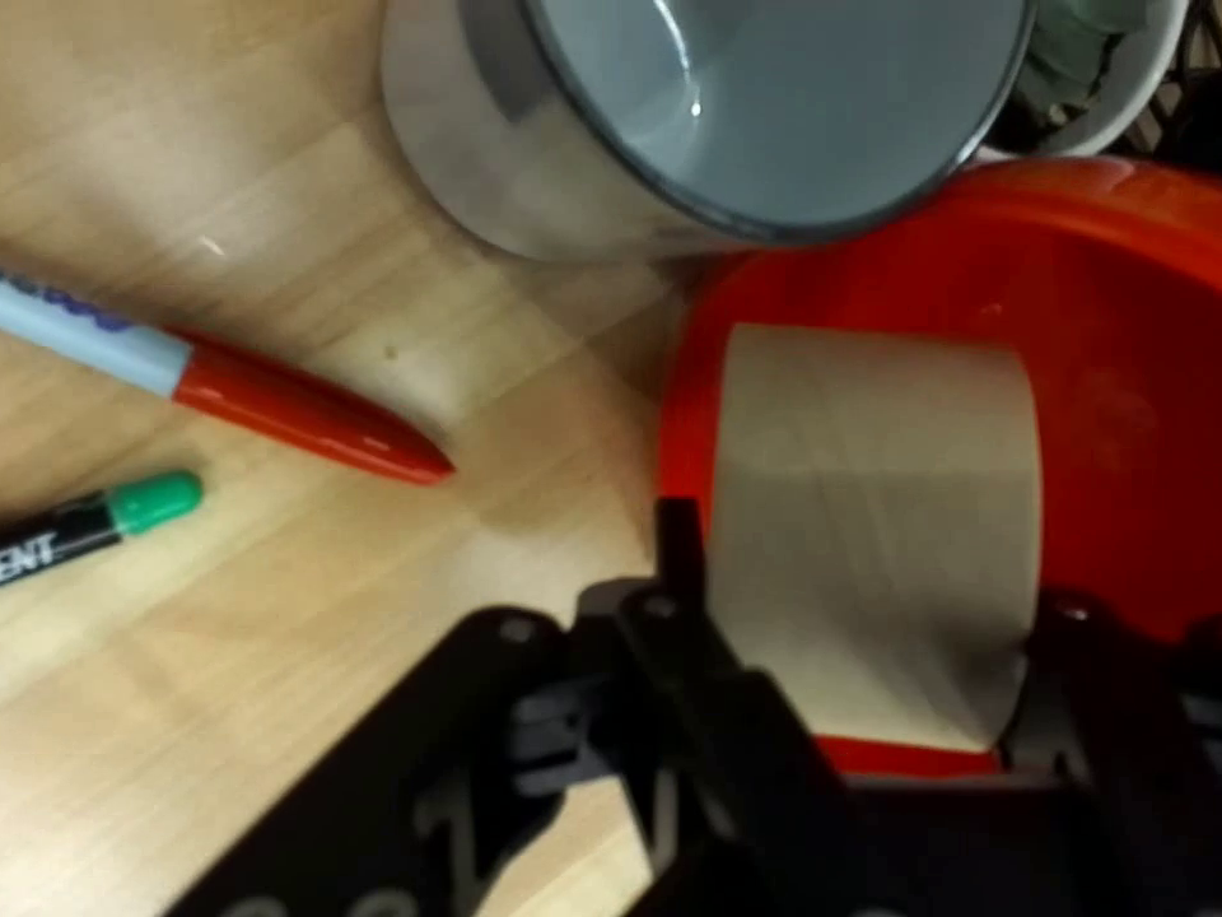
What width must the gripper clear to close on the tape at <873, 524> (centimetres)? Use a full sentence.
For the tape at <873, 524>, the width is 4.3 cm.
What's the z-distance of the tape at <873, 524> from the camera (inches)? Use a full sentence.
In this image, the depth of the tape at <873, 524> is roughly 4.9 in.
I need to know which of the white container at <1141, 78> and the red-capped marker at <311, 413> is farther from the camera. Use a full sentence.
In this photo, of the white container at <1141, 78> and the red-capped marker at <311, 413>, the more distant one is the white container.
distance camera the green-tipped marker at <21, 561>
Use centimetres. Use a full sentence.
The distance from the camera to the green-tipped marker at <21, 561> is 15.9 cm.
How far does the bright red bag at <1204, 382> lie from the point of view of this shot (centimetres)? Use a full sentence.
From the viewpoint of this photo, the bright red bag at <1204, 382> is 17.7 cm away.
